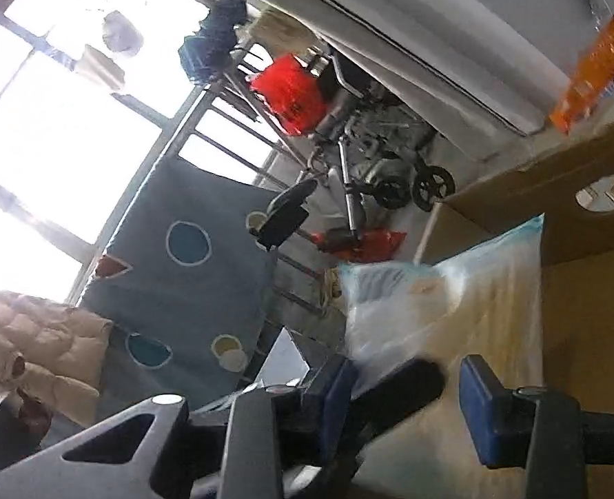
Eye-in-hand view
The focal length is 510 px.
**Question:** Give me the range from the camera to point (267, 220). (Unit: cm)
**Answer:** 210.0

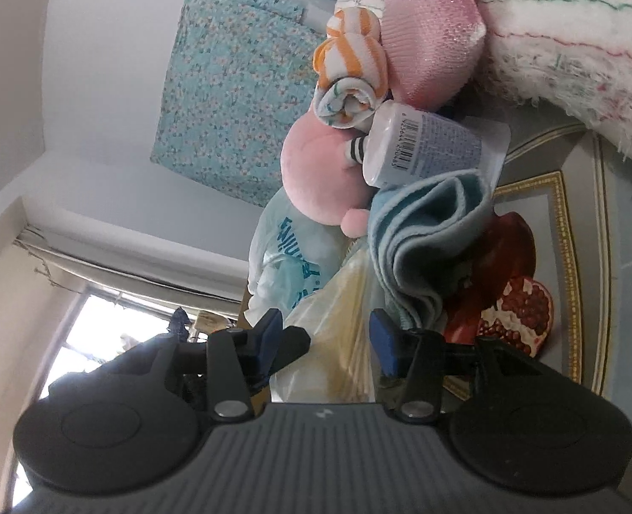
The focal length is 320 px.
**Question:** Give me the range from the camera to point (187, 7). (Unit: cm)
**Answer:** 130.3

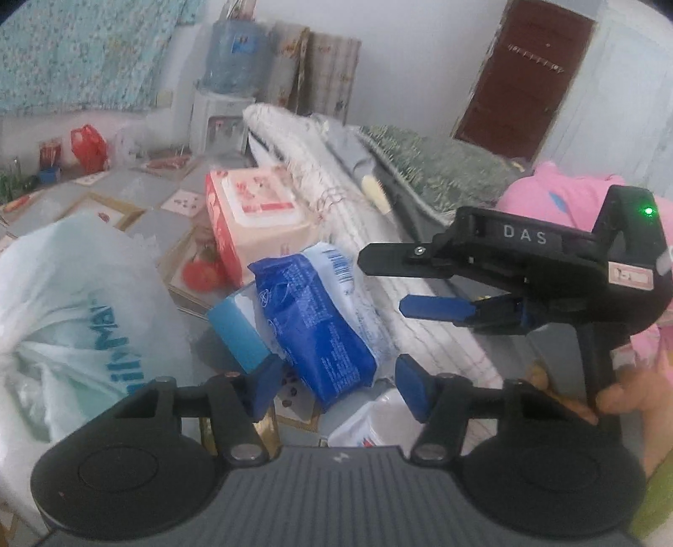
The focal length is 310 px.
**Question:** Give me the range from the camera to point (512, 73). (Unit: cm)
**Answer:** 191.9

